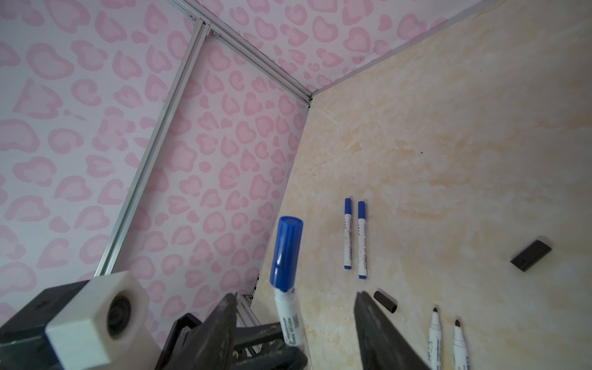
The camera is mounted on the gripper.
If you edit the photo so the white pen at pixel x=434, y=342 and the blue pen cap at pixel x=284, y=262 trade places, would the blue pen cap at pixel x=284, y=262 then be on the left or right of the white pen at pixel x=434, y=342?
right
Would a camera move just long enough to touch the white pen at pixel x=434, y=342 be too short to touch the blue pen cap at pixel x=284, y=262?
no
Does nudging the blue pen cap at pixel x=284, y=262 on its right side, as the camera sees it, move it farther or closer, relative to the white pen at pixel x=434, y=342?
farther
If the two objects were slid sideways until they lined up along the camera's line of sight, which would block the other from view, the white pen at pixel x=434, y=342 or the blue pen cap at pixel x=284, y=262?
the blue pen cap
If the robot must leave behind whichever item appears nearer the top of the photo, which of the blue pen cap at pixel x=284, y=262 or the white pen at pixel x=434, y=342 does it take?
the white pen
